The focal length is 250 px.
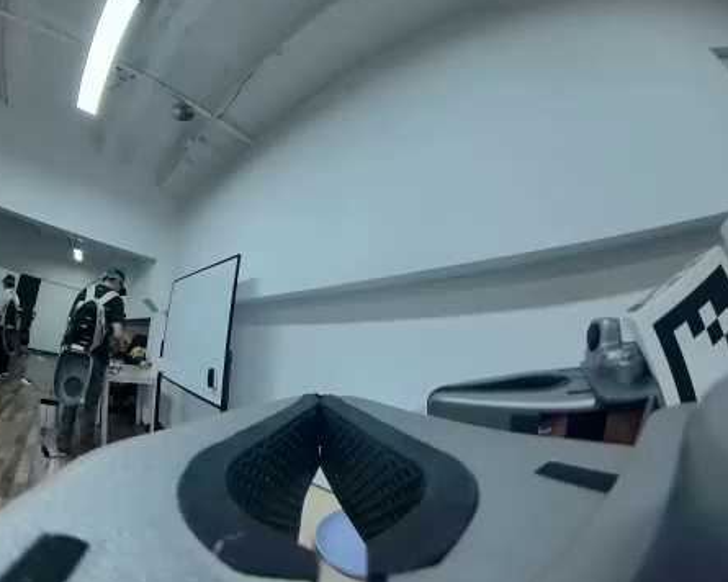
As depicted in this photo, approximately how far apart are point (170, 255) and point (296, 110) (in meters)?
2.516

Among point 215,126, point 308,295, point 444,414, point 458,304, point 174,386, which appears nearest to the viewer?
point 444,414

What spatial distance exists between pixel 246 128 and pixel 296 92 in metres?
0.647

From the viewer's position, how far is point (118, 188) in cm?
199.4

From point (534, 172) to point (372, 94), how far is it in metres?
1.108

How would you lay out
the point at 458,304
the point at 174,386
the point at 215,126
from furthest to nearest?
the point at 174,386 > the point at 215,126 > the point at 458,304

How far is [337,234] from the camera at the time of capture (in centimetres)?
119.0

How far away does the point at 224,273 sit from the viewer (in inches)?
55.34

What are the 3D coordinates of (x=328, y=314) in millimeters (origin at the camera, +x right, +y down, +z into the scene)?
(-189, 128, 1301)

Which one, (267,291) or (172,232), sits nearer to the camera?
(267,291)

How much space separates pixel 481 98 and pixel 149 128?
2980mm

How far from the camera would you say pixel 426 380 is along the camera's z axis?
3.211ft

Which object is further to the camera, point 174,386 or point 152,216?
point 152,216

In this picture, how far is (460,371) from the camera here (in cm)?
92.0

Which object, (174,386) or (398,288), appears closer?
(398,288)

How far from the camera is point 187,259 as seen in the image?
228.1 cm

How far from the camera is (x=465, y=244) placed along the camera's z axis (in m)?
0.876

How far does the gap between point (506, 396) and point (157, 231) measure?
12.376 feet

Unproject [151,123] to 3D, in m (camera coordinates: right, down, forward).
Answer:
(-2.110, -1.738, 1.612)

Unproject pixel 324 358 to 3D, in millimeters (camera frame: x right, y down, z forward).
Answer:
(-196, 354, 1247)

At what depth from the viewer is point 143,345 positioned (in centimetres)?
252.1

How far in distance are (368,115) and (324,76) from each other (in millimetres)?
738

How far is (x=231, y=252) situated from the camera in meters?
1.728
